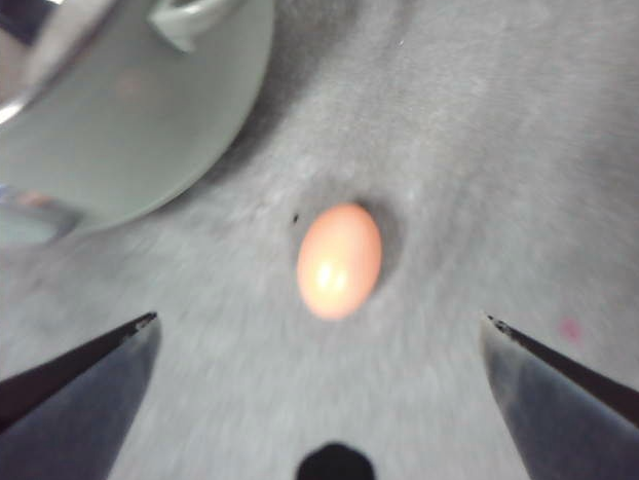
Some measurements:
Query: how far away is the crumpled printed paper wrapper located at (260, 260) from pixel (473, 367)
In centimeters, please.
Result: no crumpled printed paper wrapper visible
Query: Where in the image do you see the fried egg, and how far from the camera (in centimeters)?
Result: can't see any fried egg
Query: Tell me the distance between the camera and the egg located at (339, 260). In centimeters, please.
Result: 23.0
